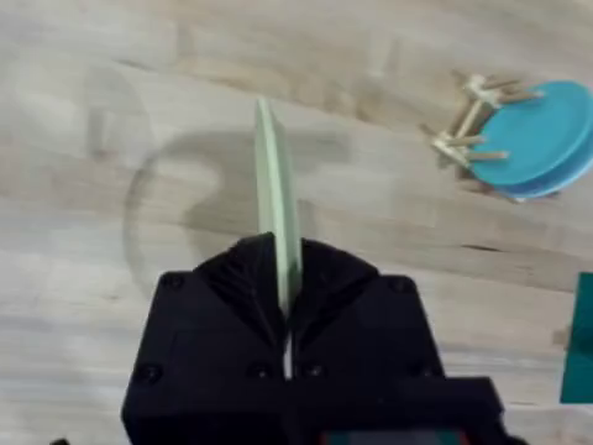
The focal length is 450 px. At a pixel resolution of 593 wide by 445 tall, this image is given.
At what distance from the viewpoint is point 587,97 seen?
1.308 feet

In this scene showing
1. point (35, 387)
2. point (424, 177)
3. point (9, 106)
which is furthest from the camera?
point (424, 177)

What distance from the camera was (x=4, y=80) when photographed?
0.371 meters

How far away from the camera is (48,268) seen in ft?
1.298

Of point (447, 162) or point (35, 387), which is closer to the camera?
point (35, 387)

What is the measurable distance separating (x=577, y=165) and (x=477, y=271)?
0.162 meters

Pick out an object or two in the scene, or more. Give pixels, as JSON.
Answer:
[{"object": "plate", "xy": [276, 186]}]

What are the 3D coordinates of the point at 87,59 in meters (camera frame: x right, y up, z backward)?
(-0.182, 0.142, -0.385)

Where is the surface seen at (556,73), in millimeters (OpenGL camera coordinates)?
(287, 165, -506)

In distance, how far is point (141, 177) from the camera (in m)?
0.408

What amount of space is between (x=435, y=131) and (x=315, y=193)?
14.5 cm

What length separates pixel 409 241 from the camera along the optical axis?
483 millimetres

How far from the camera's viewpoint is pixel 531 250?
52.3 cm

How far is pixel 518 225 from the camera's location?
51.5 centimetres

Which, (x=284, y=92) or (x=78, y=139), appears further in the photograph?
(x=284, y=92)

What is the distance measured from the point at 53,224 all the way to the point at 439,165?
0.381m

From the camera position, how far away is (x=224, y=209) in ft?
1.411

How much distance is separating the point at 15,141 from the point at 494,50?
0.477 m
